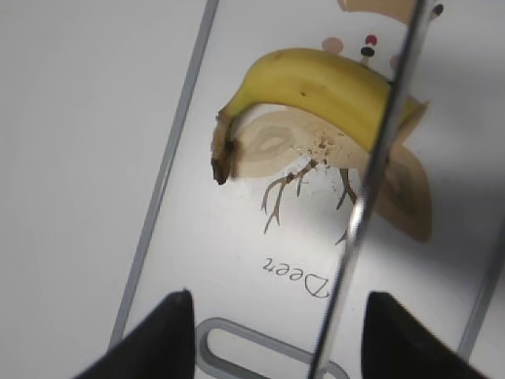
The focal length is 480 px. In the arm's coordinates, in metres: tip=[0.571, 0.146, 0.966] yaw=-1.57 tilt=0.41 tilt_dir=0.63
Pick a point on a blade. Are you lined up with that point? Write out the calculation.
Blade: at (360, 225)
Spot straight below the gripper: (346, 243)
Gap right in the image ~ 0.008 m
Gap up in the image ~ 0.012 m
Image right, in the arm's axes = (cos(yaw), sin(yaw)) = (cos(-1.57), sin(-1.57)) = (0.001, -1.000)
Image up, in the arm's axes = (-sin(yaw), cos(yaw)) = (1.000, 0.001)
Move = gap right * image right + gap up * image up = 0.008 * (0.001, -1.000) + 0.012 * (1.000, 0.001) = (0.012, -0.008) m
New position = tip + move = (0.571, 0.146) + (0.012, -0.008) = (0.583, 0.138) m
Length of the move = sqrt(0.012**2 + (-0.008)**2) = 0.014 m
Lined up (within 0.02 m)? 0.014 < 0.02, so yes
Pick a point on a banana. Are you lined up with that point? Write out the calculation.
Banana: at (321, 83)
Spot straight below the gripper: (346, 243)
Gap right in the image ~ -0.013 m
Gap up in the image ~ 0.094 m
Image right, in the arm's axes = (cos(yaw), sin(yaw)) = (cos(-1.57), sin(-1.57)) = (0.001, -1.000)
Image up, in the arm's axes = (-sin(yaw), cos(yaw)) = (1.000, 0.001)
Move = gap right * image right + gap up * image up = -0.013 * (0.001, -1.000) + 0.094 * (1.000, 0.001) = (0.094, 0.013) m
New position = tip + move = (0.571, 0.146) + (0.094, 0.013) = (0.665, 0.159) m
Length of the move = sqrt(0.094**2 + 0.013**2) = 0.095 m
Lined up (within 0.02 m)? 0.095 >= 0.02, so no
